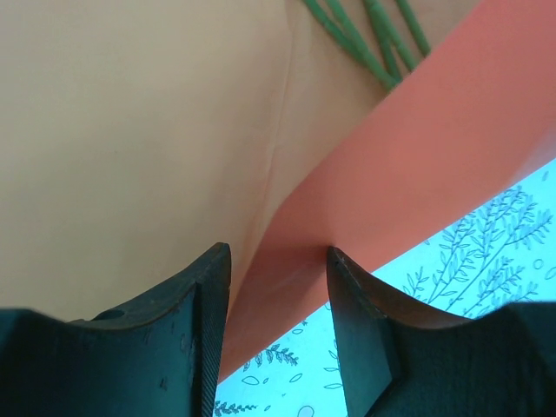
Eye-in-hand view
Along the camera's optical axis, how much farther is the point at (395, 265) than the point at (104, 301)? [metres]
Answer:
0.028 m
What's the range from the camera to the point at (318, 263)? [metres]
Answer:
0.158 m
How far does the camera sit from the point at (48, 76)? [metres]
Answer:
0.145 m
Let me know the depth of the point at (312, 123). [metres]
Answer:
0.168 m
Measure the straight-line distance from the point at (48, 76) to the point at (395, 265). [metres]
Answer:
0.186 m
Need depth of the point at (136, 146) from the camera. [metres]
Answer:
0.152 m
From the point at (265, 208), how far is the point at (104, 301)? [metres]
Answer:
0.083 m
Using depth, how far is the point at (318, 263) from the point at (312, 123)? [metres]
Answer:
0.068 m
